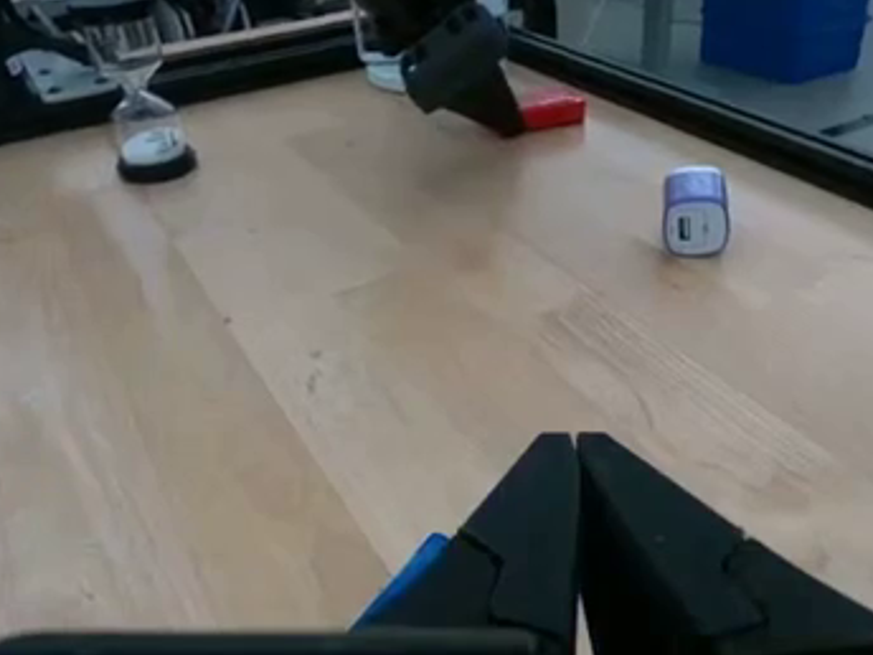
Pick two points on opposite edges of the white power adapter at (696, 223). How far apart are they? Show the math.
Physical span ~ 4.1 cm
Edge pixels: (696, 166), (696, 255)
Apparent span = 255 - 166 = 89 px
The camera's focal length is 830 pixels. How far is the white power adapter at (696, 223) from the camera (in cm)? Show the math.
Depth = focal length * physical span / apparent span = 830 * 4.1 / 89 = 38.2 cm
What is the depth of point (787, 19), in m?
2.938
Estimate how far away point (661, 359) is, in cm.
31.7
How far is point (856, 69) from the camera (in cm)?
318.1
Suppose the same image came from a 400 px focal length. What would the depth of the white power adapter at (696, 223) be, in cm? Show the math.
Depth = focal length * physical span / apparent span = 400 * 4.1 / 89 = 18.4 cm
